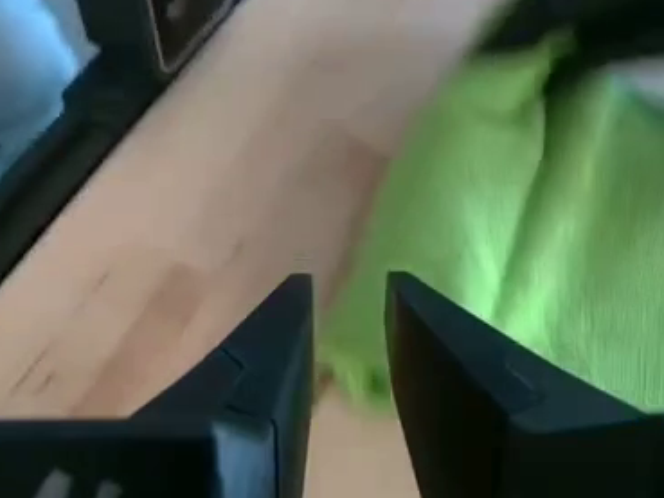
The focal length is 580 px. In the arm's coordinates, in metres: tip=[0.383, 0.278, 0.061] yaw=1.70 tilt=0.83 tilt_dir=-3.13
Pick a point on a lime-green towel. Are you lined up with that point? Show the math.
Lime-green towel: at (619, 231)
Spot straight below the gripper: (305, 360)
Error right in the picture ~ 0.099 m
Error up in the picture ~ 0.041 m
Picture right, in the arm's axes = (cos(yaw), sin(yaw)) = (cos(1.70), sin(1.70)) = (-0.129, 0.992)
Picture up, in the arm's axes = (-sin(yaw), cos(yaw)) = (-0.992, -0.129)
Move = error right * picture right + error up * picture up = 0.099 * (-0.129, 0.992) + 0.041 * (-0.992, -0.129) = (-0.053, 0.093) m
New position = tip + move = (0.383, 0.278) + (-0.053, 0.093) = (0.330, 0.371) m
Length of the move = sqrt((-0.053)**2 + 0.093**2) = 0.107 m
Lined up (within 0.02 m)? 0.107 >= 0.02, so no
